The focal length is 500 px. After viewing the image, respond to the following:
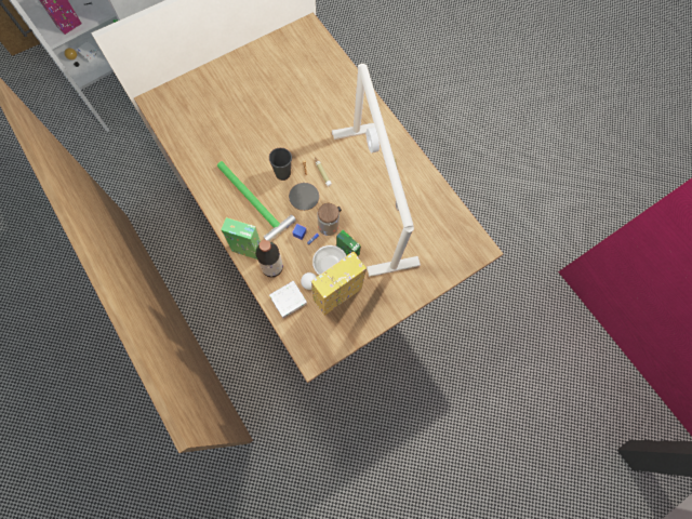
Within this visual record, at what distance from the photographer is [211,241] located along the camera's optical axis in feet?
7.347

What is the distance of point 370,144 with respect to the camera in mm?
1416

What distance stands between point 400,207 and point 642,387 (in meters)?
1.540

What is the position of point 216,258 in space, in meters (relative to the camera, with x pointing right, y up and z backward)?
(-0.567, 0.002, -2.214)

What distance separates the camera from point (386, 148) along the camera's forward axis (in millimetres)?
1291

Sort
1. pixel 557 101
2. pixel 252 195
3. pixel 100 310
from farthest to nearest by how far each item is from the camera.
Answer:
pixel 557 101, pixel 100 310, pixel 252 195

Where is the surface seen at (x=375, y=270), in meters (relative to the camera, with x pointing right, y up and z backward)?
(0.089, -0.034, -1.512)

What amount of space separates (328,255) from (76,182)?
819 millimetres

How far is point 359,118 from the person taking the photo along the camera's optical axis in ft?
5.218

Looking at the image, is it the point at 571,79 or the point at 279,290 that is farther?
the point at 571,79

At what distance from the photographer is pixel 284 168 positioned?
152.3 cm

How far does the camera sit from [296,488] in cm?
192.6

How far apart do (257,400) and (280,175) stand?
956 millimetres

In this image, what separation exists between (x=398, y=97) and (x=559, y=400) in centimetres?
158.3

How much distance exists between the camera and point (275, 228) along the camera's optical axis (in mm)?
1531

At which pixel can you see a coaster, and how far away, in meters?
(304,196), 1.593 meters

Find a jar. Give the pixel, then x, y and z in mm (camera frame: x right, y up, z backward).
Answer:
(328, 218), at (-52, 117, -1456)

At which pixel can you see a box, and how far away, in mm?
(241, 237), 1367 mm

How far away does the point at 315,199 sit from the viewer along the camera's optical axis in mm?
1590

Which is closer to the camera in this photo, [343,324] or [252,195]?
[343,324]
